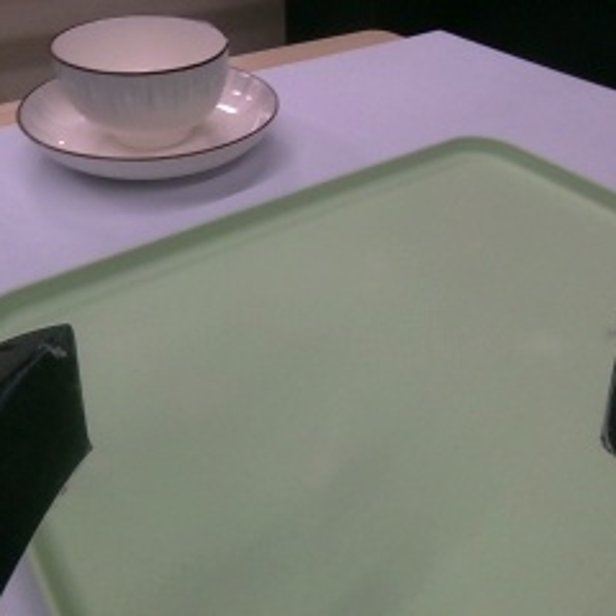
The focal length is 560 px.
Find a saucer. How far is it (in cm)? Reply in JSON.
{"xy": [80, 137], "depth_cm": 40.5}
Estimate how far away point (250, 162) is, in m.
0.400
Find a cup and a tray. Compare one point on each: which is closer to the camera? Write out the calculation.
Cup: pixel (157, 47), depth: about 40.9 cm
Tray: pixel (350, 347), depth: about 26.3 cm
Depths: 26.3 < 40.9
Closer: tray
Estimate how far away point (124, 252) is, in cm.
29.1
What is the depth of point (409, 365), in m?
0.257
